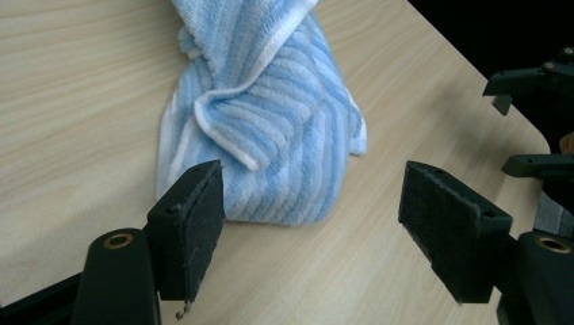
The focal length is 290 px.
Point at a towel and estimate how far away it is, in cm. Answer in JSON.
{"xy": [261, 114], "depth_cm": 14.5}
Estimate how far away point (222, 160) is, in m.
0.150
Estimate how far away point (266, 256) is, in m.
0.169
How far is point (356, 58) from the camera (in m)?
0.296
